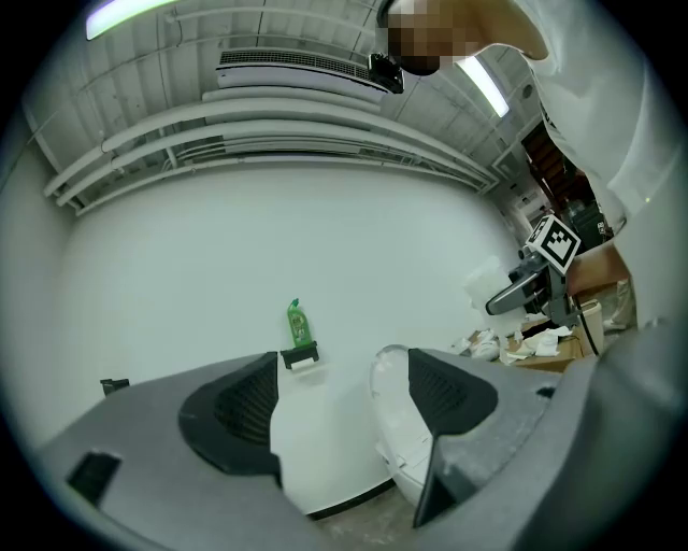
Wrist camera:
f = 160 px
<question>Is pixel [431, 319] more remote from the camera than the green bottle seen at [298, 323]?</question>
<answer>yep</answer>
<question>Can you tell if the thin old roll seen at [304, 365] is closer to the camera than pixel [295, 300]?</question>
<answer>yep</answer>
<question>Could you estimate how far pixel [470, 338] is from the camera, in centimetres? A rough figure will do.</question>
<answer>It's 109 cm away.</answer>
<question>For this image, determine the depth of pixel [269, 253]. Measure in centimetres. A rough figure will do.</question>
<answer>Estimated at 90 cm.</answer>
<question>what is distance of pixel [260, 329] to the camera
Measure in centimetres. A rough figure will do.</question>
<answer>The depth is 74 cm.</answer>
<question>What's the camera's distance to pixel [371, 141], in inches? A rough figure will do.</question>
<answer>About 49 in.</answer>
